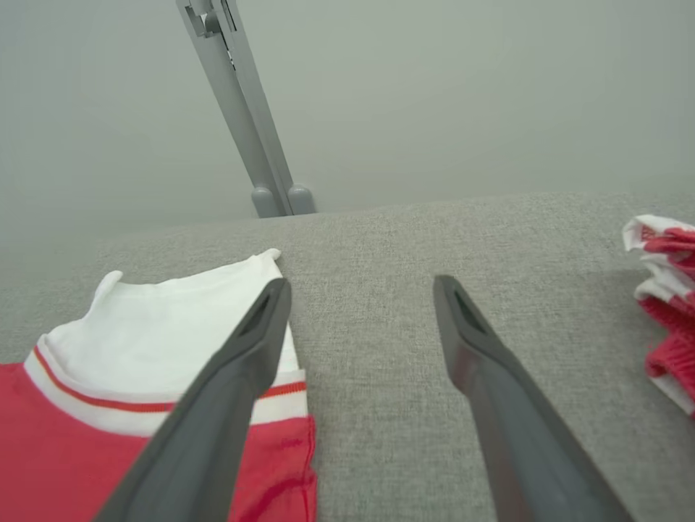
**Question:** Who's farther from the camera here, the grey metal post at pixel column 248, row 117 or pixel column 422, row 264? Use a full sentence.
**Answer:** Looking at the grey metal post at pixel column 248, row 117 and pixel column 422, row 264, the one further back is the grey metal post at pixel column 248, row 117.

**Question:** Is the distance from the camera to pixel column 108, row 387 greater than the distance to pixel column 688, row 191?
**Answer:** no

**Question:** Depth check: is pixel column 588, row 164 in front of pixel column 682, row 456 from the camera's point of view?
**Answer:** no

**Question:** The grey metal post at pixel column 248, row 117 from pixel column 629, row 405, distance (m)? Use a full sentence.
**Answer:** The direct distance between the grey metal post at pixel column 248, row 117 and pixel column 629, row 405 works out to 0.546 m.

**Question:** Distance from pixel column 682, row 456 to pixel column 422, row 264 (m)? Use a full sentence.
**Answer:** The vector from pixel column 422, row 264 to pixel column 682, row 456 has a length of 0.137 m.

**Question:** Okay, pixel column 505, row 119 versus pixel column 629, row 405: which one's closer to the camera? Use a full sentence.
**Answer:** When pixel column 505, row 119 and pixel column 629, row 405 are compared by distance to the camera, the closer is pixel column 629, row 405.

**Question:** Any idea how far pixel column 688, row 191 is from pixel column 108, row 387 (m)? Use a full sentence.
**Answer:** The vector from pixel column 688, row 191 to pixel column 108, row 387 has a length of 0.365 m.

